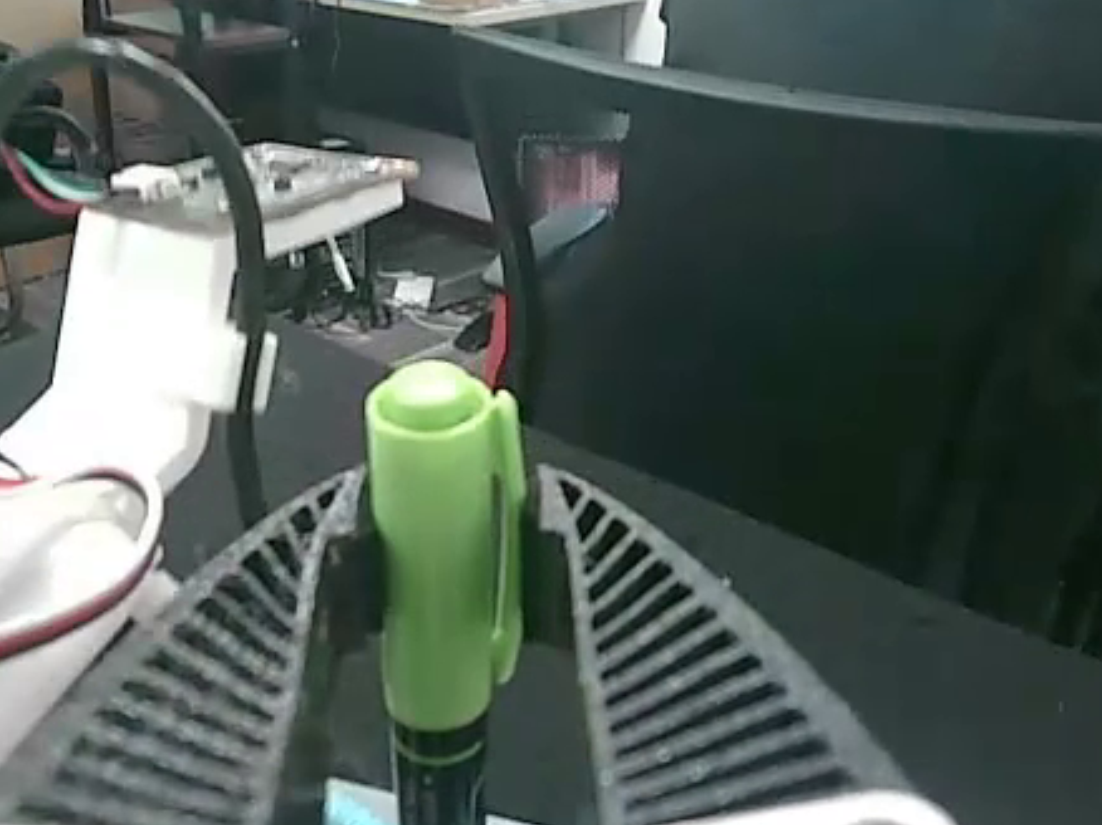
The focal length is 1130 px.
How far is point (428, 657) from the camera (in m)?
0.13
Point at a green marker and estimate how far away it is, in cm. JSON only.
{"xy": [444, 438], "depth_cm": 11.7}
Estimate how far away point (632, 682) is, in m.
0.09
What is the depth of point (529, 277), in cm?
79.9
